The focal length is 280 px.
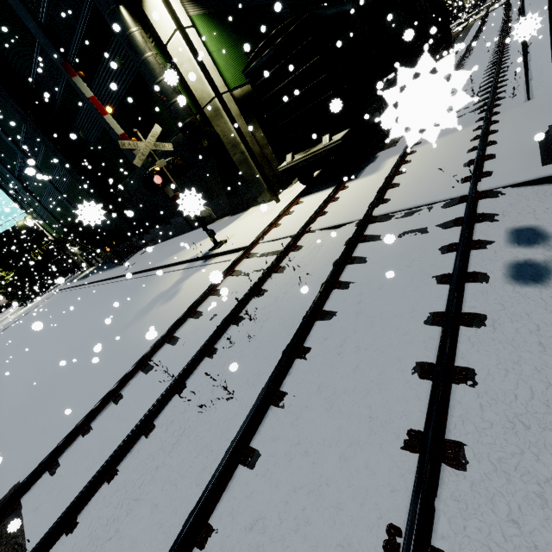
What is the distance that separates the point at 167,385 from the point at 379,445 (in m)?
4.43

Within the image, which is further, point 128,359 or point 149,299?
point 149,299

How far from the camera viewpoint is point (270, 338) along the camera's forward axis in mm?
5117

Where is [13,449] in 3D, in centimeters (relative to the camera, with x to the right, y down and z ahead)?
(-698, 462, 734)

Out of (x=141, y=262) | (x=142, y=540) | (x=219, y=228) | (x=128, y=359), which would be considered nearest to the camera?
(x=142, y=540)

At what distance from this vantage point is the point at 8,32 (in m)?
15.7

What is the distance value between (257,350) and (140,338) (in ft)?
18.7

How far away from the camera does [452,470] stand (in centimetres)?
233

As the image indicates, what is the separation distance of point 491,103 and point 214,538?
1205 cm

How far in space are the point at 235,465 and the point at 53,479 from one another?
4469 millimetres

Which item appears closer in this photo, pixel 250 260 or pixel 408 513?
pixel 408 513

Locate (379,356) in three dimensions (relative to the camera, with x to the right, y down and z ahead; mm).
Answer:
(1350, 1048, 3586)

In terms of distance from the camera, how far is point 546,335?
2.84 metres

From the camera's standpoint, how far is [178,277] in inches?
493

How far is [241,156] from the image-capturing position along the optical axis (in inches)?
507

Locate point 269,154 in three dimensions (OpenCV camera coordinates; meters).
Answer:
(-0.33, -6.14, 13.98)

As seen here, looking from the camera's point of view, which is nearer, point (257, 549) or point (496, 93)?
point (257, 549)

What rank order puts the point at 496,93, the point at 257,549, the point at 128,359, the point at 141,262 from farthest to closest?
the point at 141,262
the point at 496,93
the point at 128,359
the point at 257,549

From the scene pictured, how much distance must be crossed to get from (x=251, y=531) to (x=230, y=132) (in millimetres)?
13193

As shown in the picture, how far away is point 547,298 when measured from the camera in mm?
3121

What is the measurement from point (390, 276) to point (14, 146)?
35.0 m

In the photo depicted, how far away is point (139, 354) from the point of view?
7.95m

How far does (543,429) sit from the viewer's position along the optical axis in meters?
2.31
